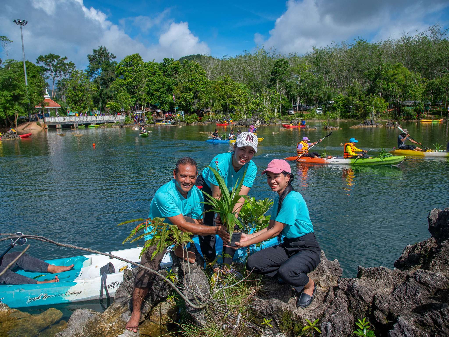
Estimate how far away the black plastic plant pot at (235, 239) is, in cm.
359.8
